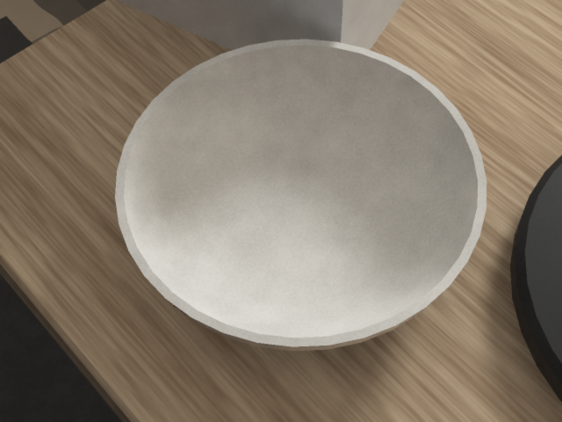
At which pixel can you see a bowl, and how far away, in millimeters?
[300,194], 340 millimeters

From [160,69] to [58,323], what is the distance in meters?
0.121

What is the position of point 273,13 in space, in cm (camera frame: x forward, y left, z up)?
(35.2, 0.3, 7.7)

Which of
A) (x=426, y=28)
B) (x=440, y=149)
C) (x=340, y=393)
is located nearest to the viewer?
(x=340, y=393)

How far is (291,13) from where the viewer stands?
1.136 ft

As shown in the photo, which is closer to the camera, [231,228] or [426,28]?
[231,228]

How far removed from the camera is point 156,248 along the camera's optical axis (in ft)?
1.021

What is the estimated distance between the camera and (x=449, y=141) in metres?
0.325

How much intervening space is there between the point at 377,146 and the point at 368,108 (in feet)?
0.049

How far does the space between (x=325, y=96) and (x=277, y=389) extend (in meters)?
0.117

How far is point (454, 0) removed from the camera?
1.309 ft

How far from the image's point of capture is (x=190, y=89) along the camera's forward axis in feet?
1.101

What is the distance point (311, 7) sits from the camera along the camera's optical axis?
1.108 feet

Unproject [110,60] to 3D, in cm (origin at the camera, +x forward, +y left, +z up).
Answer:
(38.3, 7.3, 6.4)

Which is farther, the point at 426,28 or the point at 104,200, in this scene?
the point at 426,28

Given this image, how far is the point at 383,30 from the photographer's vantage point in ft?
1.278

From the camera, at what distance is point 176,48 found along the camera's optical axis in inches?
15.21

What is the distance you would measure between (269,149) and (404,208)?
0.058m
